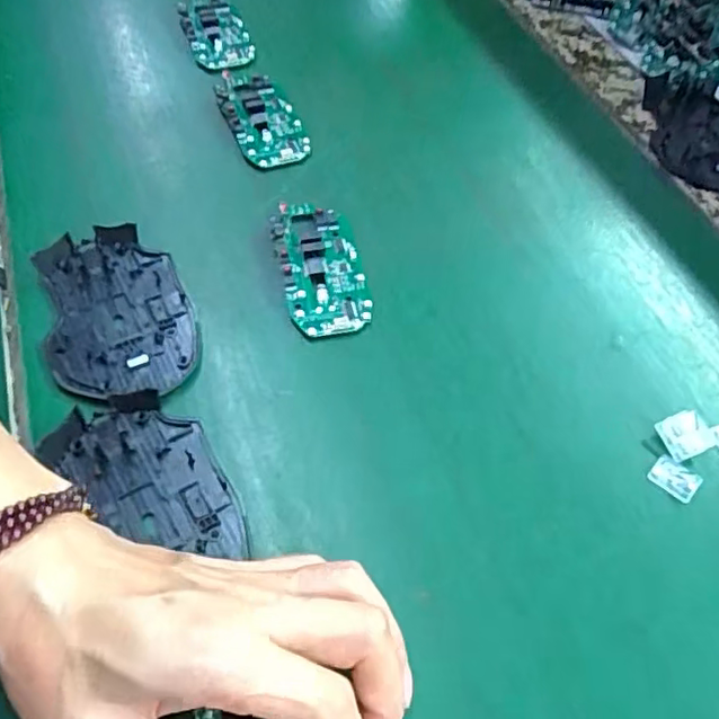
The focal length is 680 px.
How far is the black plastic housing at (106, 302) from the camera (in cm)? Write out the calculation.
Endpoints: (106, 226), (106, 402)
Actual size ≈ 9.2 cm
Apparent size = 402 - 226 = 176 px
Distance from the camera = focal length · actual size / apparent size = 680 · 9.2 / 176 = 35.5 cm
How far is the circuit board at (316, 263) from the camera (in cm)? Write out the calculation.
Endpoints: (305, 204), (334, 337)
Actual size ≈ 7.6 cm
Apparent size = √((334 - 305)² + (337 - 204)²) = 136 px
Distance from the camera = focal length · actual size / apparent size = 680 · 7.6 / 136 = 38.0 cm
